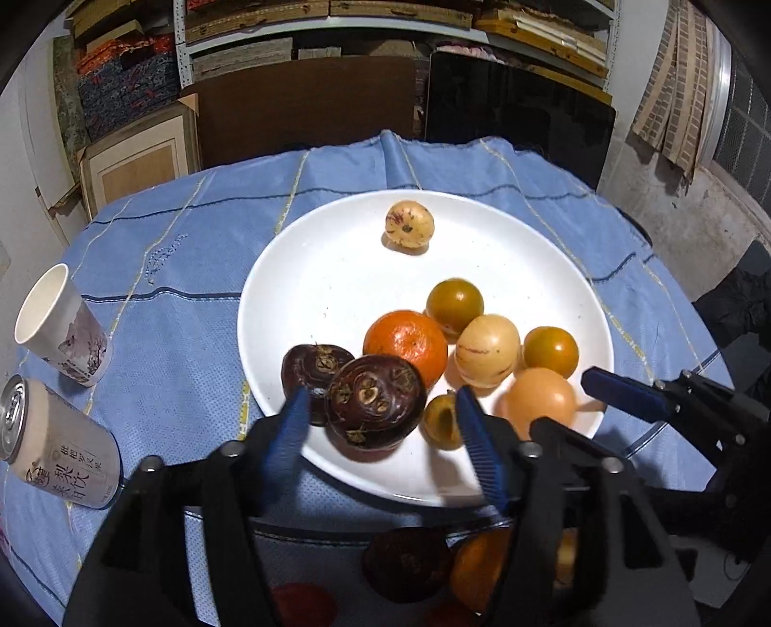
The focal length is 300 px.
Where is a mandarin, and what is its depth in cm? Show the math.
Position in the image: (407, 340)
Edges: (374, 323), (447, 364)
Size in pixels = √((447 − 374)² + (364 − 323)²) = 84 px
Real size ≈ 4.4 cm
Depth = focal length × real size ÷ size in pixels = 300 × 4.4 ÷ 84 = 15.7 cm
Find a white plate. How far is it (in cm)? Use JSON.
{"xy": [338, 270], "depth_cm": 22.6}
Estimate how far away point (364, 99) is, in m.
0.874
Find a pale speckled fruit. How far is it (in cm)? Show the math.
Position in the image: (410, 224)
Edges: (385, 218), (433, 233)
Size in pixels = √((433 − 385)² + (233 − 218)²) = 50 px
Real size ≈ 4.0 cm
Depth = focal length × real size ÷ size in pixels = 300 × 4.0 ÷ 50 = 24.0 cm
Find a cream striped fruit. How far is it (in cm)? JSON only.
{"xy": [487, 350], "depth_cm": 14.7}
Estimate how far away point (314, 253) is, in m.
0.223
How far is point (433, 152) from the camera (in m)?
0.406
